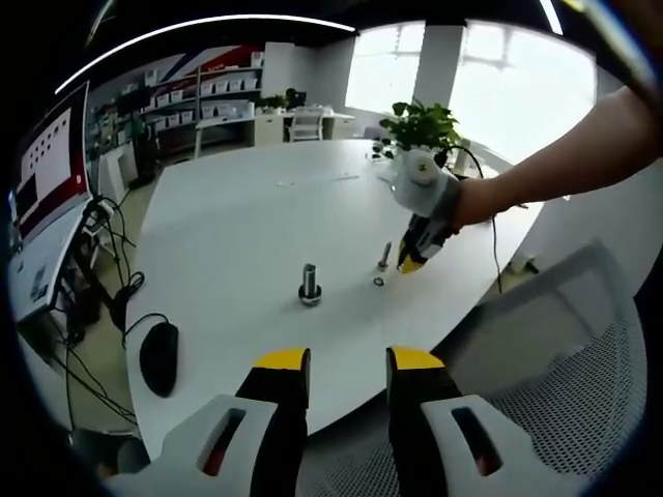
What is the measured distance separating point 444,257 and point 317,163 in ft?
2.090

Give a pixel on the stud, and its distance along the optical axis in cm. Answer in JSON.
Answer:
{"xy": [310, 282], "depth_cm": 30.4}

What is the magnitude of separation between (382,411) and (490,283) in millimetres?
371

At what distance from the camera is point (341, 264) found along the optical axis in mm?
407

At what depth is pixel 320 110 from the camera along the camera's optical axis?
283.1 cm

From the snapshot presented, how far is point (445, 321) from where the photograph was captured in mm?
327

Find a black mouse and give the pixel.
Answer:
(159,354)

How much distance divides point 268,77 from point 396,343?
620.1 centimetres

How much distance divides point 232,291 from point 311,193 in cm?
39.1

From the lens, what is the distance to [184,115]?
344.5 centimetres

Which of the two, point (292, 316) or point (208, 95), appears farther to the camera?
point (208, 95)

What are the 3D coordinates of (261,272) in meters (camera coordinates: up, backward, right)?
(-0.039, -0.366, -0.144)

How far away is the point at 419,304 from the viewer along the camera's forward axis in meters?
0.352

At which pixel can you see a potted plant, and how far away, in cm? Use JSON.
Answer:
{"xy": [423, 126], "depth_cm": 88.8}

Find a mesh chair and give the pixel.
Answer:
(580,362)

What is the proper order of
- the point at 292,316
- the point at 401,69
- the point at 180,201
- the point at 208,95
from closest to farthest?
1. the point at 292,316
2. the point at 180,201
3. the point at 401,69
4. the point at 208,95

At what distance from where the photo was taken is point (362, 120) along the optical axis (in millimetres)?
3887

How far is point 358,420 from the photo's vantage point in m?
0.202

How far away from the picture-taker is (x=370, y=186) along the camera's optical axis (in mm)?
713

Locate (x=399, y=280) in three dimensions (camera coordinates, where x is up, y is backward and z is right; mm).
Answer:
(-54, -392, 103)

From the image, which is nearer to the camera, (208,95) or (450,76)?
(450,76)
